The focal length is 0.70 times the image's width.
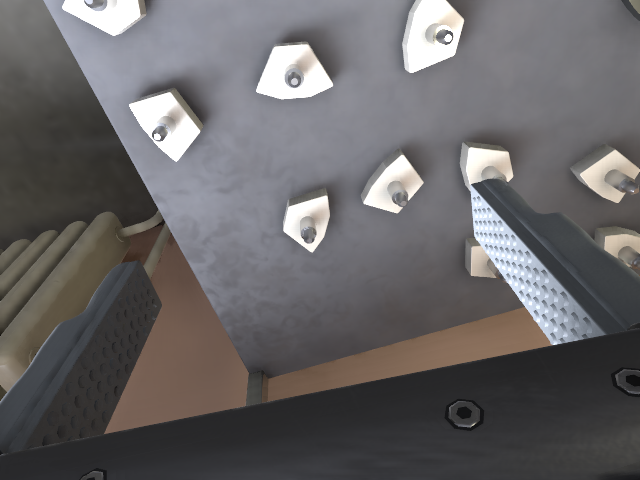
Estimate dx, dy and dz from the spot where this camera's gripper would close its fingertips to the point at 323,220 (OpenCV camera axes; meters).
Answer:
(0.008, -0.025, 0.369)

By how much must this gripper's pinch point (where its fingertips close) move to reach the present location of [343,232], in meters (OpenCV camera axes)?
(0.033, -0.012, 0.404)

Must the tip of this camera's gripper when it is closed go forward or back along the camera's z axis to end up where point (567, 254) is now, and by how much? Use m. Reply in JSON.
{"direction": "back", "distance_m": 0.053}

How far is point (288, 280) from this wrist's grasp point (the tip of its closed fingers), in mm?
438

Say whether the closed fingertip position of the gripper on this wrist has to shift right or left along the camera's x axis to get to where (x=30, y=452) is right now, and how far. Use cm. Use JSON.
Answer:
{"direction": "left", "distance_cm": 4.0}

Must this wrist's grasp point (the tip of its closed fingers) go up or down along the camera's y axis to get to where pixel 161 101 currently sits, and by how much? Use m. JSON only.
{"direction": "up", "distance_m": 0.139}

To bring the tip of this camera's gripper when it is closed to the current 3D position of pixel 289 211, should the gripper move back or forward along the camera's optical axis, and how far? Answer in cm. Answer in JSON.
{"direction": "forward", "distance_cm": 36.0}

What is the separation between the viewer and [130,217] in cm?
144.9

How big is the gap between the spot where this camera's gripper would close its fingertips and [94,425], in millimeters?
79

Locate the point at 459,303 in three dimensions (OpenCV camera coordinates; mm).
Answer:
(193, 88, 625)

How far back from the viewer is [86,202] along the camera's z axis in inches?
55.65

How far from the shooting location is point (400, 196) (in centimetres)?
47.4

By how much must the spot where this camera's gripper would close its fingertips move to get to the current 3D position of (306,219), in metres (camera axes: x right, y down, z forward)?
(-0.011, -0.026, 0.358)

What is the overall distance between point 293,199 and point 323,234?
54 mm

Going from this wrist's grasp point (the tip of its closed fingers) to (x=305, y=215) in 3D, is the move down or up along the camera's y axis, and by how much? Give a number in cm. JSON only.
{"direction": "up", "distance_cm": 3.1}

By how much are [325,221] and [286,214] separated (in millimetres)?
46

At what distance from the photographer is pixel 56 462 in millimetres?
65

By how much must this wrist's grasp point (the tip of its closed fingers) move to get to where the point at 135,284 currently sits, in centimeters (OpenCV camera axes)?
(-5.5, 1.2, -0.7)

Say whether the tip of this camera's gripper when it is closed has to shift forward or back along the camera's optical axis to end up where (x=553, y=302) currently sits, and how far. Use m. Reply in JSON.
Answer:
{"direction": "back", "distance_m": 0.054}

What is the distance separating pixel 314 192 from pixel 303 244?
6.3cm
